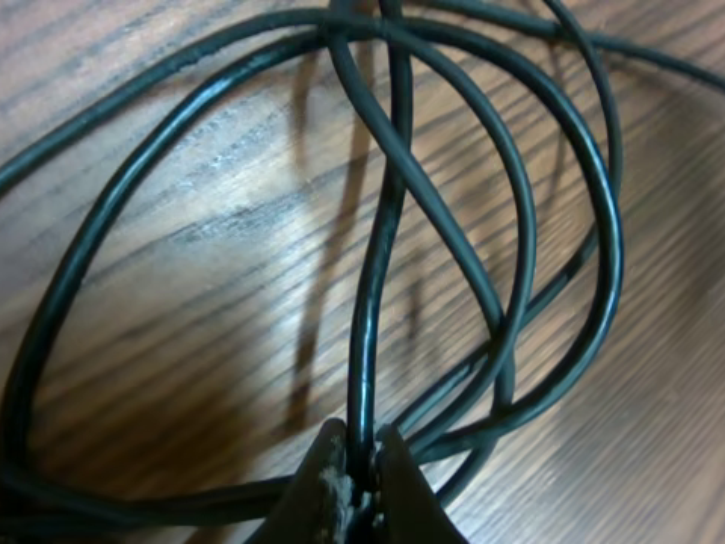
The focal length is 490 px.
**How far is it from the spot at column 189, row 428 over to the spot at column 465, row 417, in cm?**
7.1cm.

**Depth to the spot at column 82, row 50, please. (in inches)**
4.2in.

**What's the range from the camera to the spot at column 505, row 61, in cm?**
13.6cm.

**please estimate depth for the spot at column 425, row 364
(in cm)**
13.1cm.

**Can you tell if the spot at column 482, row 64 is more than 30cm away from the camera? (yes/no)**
No.

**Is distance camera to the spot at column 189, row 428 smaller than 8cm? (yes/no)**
No.

